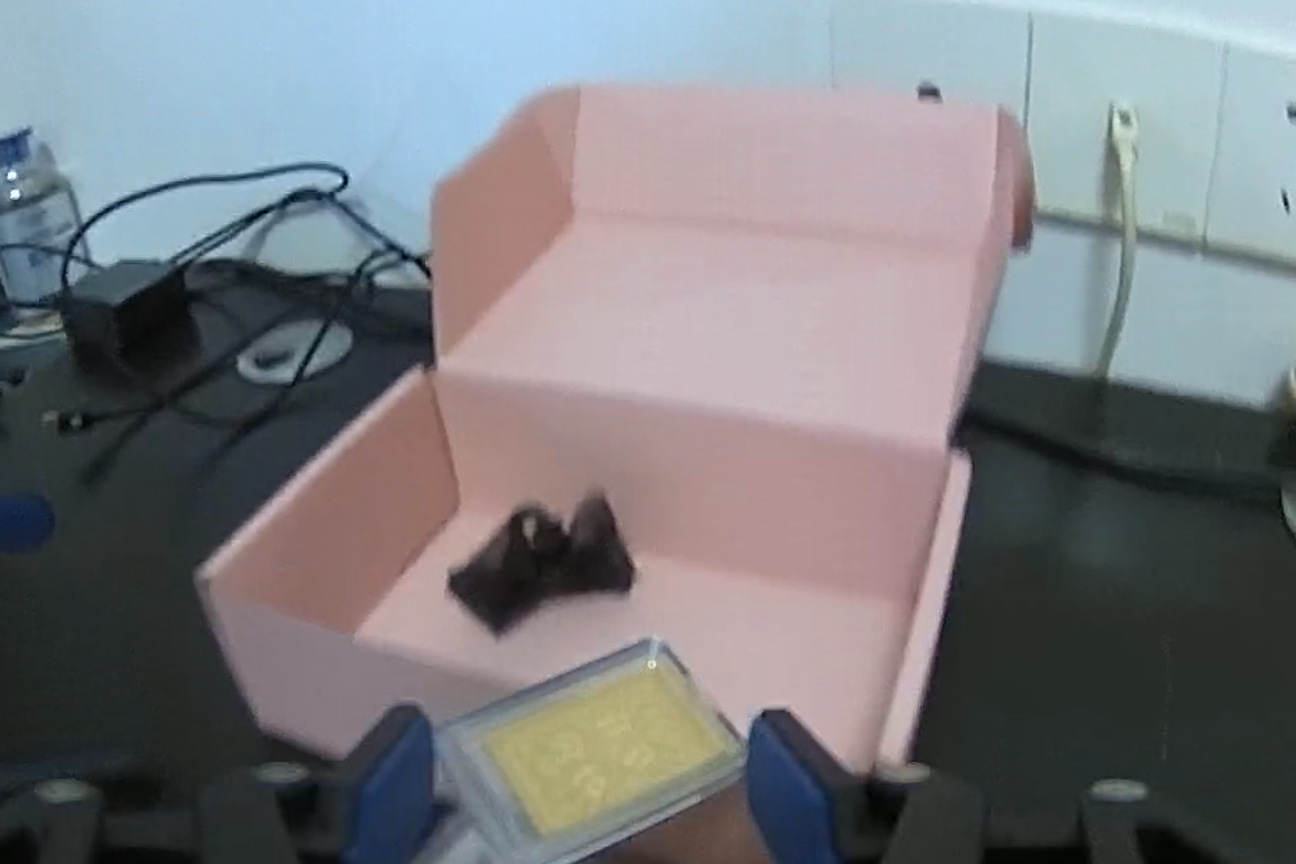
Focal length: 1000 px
Suppose the lens is sharp at the distance of the gold card at (593, 751). Is the dark hair clip blurry from being behind the focus or in front of the focus? Answer: behind the focus
Viewed upside down, would the dark hair clip look lower in the photo than the gold card at (593, 751)? Answer: yes
Using a camera frame where z increases straight out from the lens, is the z value of the dark hair clip smaller than that of the gold card at (593, 751)? Answer: no
